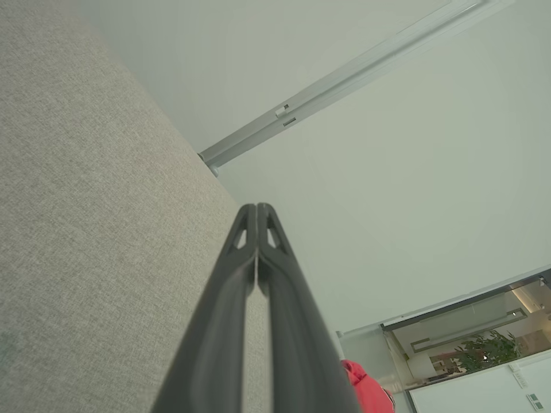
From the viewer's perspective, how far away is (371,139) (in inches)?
29.81

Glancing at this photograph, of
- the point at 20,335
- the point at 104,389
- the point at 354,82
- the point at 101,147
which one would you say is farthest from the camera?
the point at 354,82

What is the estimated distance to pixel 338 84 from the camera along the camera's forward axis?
0.67 meters

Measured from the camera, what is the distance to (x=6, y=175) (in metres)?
0.14

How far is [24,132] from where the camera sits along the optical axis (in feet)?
0.54

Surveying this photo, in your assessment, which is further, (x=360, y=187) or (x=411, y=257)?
(x=411, y=257)

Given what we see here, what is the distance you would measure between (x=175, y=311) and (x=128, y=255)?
0.196 ft

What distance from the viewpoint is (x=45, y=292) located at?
0.14 metres

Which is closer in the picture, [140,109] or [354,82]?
[140,109]

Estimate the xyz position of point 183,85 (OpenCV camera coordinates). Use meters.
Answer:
(-0.218, -0.289, 0.639)

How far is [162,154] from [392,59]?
1.884ft

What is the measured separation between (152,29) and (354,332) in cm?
130.3

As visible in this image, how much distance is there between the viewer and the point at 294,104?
685 mm

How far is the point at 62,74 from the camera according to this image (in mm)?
215

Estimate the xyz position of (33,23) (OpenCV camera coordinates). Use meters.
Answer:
(-0.207, -0.158, 0.208)

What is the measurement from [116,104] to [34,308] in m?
0.21

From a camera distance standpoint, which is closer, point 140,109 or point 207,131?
point 140,109

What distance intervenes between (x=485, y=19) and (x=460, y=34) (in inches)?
2.17

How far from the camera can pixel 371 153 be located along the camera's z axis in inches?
30.72

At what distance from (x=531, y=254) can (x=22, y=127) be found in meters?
1.37

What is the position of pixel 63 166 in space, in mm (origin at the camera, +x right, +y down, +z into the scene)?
(-150, -28, 182)

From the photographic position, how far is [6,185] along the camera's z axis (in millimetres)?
144

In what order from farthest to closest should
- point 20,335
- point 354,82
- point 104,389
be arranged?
point 354,82 > point 104,389 > point 20,335
